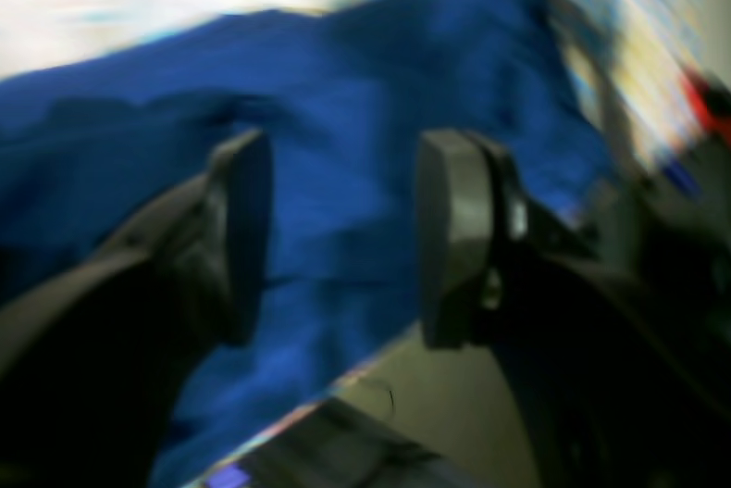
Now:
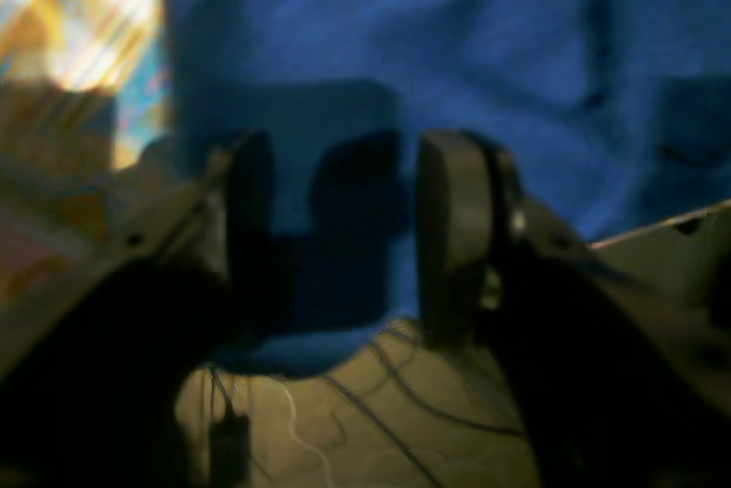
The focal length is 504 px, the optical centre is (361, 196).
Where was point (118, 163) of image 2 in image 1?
out of view
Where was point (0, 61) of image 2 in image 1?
out of view
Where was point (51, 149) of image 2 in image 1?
out of view
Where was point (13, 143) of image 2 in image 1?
out of view
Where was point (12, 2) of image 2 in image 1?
out of view
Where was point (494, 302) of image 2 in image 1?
on the gripper
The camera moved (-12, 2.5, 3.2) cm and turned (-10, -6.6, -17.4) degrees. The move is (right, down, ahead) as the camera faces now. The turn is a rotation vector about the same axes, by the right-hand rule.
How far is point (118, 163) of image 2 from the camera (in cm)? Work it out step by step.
Match in image 1: out of view, so can't triangulate
Estimated depth: about 14.1 cm
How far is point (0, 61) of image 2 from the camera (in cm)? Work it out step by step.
Match in image 1: out of view, so can't triangulate
Estimated depth: about 12.3 cm
